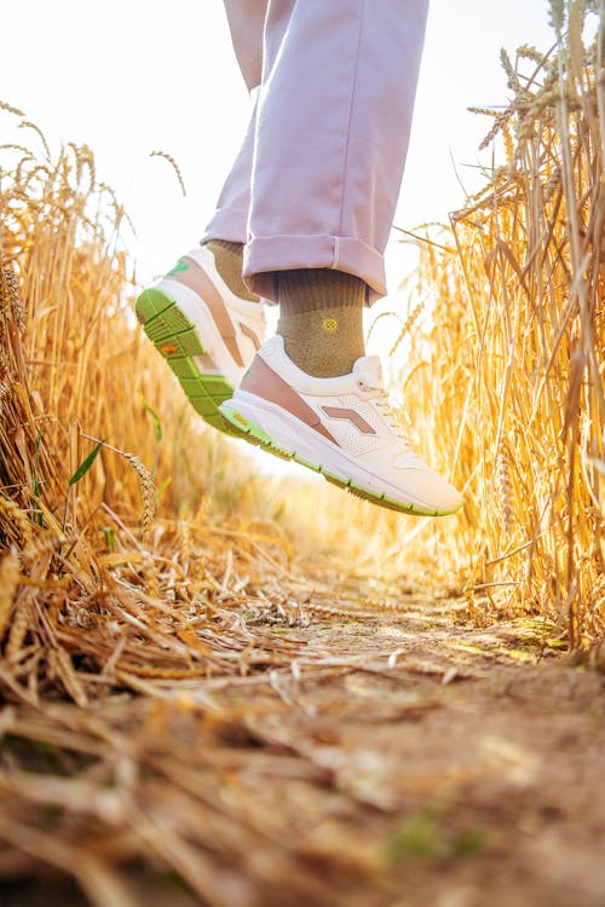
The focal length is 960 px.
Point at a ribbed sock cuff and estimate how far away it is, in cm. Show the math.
Location: (318, 290)
Opposite edges: (277, 290), (364, 290)
Span in pixels = 364 - 277 = 87 px
Actual span ≈ 9.0 cm
Depth = focal length * actual span / span in pixels = 960 * 9.0 / 87 = 99.3 cm
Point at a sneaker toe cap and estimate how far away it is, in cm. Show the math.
Location: (432, 490)
Opposite edges: (401, 471), (460, 507)
Span in pixels = sqrt((460 - 401)^2 + (507 - 471)^2) = 69 px
Actual span ≈ 7.1 cm
Depth = focal length * actual span / span in pixels = 960 * 7.1 / 69 = 98.8 cm
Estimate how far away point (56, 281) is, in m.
1.071
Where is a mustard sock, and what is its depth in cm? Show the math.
Location: (321, 319)
Opposite edges: (310, 269), (334, 376)
Span in pixels = sqrt((334 - 310)^2 + (376 - 269)^2) = 110 px
Actual span ≈ 11.5 cm
Depth = focal length * actual span / span in pixels = 960 * 11.5 / 110 = 100.4 cm
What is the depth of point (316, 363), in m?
1.014
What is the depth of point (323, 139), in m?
0.911
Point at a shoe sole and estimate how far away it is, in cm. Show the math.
Location: (329, 477)
Opposite edges: (220, 411), (448, 515)
Span in pixels = sqrt((448 - 220)^2 + (515 - 411)^2) = 251 px
Actual span ≈ 26.0 cm
Depth = focal length * actual span / span in pixels = 960 * 26.0 / 251 = 99.4 cm
